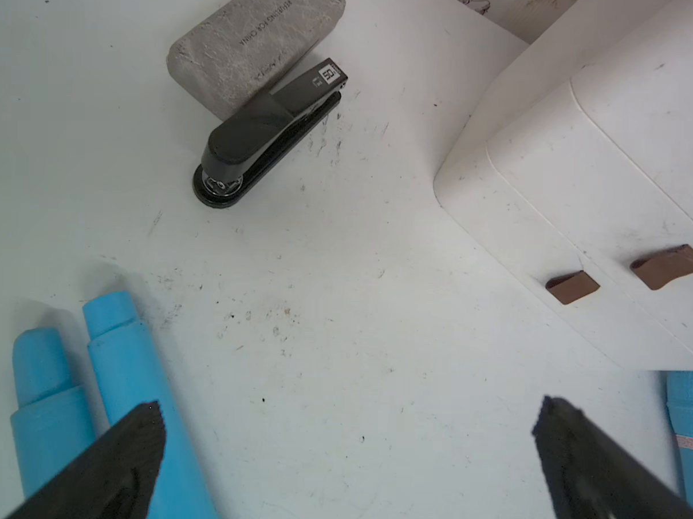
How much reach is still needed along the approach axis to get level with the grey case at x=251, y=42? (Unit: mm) Approximately 261mm.
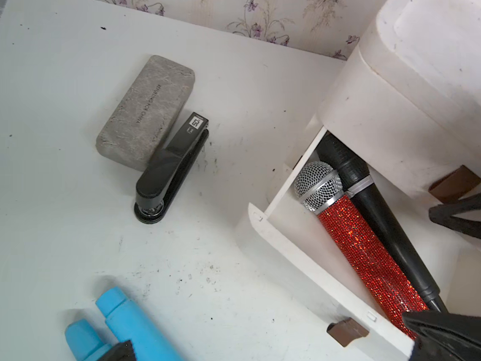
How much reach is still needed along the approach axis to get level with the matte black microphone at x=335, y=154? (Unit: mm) Approximately 236mm.
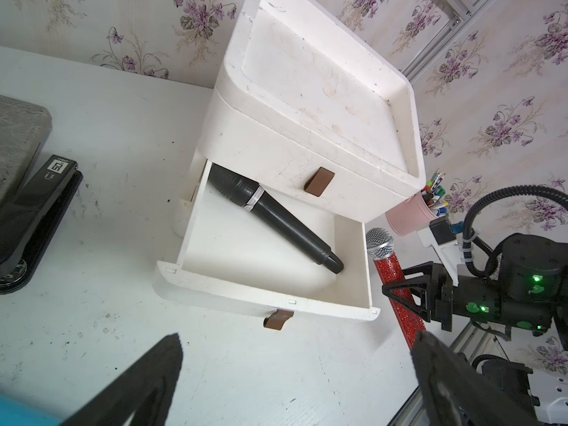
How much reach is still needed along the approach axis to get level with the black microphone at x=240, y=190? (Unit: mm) Approximately 213mm.
